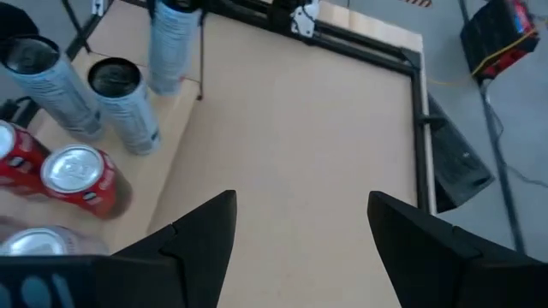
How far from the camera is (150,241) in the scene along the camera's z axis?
2.55 inches

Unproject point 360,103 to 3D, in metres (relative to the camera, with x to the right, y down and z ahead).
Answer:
(0.191, -0.120, 0.637)

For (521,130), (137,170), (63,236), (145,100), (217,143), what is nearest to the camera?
(63,236)

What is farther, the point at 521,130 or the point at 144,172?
the point at 521,130

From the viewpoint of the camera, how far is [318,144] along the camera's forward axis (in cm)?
56.4

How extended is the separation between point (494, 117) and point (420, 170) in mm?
1996

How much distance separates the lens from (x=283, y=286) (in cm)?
43.4

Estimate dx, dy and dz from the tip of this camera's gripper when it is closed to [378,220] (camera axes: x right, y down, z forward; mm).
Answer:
(25, 4, -13)

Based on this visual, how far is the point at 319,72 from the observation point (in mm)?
646

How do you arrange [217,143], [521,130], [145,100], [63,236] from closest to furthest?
[63,236] → [145,100] → [217,143] → [521,130]

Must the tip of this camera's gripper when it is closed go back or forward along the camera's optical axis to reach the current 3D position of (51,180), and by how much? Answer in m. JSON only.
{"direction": "forward", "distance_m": 0.159}

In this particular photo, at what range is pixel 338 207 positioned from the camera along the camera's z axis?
1.697ft

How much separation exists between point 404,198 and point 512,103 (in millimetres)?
2326

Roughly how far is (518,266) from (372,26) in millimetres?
827

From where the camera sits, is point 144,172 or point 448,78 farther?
point 448,78

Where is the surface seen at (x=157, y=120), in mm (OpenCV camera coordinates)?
(-190, -56, 446)

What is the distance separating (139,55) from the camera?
549mm

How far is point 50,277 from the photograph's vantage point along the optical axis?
0.115 feet

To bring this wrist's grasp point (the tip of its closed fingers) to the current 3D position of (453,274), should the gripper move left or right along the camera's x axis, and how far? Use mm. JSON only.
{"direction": "right", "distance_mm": 29}

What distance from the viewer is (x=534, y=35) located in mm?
1798

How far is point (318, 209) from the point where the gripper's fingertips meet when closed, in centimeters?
41.0

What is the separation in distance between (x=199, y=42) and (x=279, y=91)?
202mm

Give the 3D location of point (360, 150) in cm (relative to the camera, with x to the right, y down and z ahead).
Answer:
(17.5, -1.1, 58.4)

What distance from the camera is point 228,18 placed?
0.646m

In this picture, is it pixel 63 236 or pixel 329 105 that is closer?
pixel 63 236

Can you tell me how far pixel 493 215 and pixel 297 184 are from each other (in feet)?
5.854

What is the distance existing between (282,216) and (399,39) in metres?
0.598
